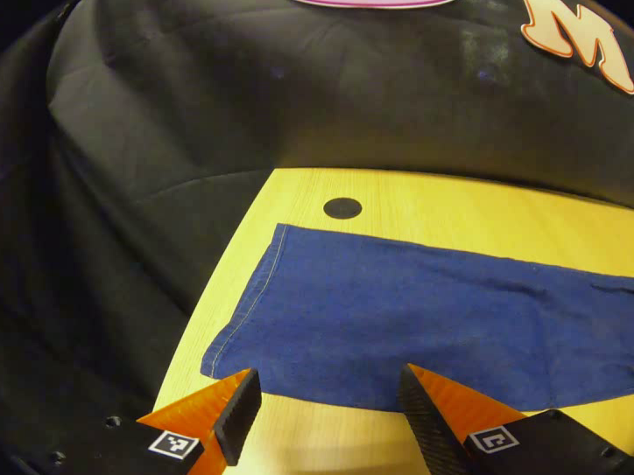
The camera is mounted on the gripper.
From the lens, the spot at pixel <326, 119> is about 0.400 m away.
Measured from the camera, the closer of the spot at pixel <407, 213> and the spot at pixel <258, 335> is the spot at pixel <258, 335>.
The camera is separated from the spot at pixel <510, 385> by 0.149 m.
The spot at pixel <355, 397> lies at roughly 0.168 m from the camera.
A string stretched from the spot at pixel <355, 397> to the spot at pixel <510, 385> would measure 0.124 m.
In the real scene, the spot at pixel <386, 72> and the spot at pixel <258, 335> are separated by 0.403 m, point to point.
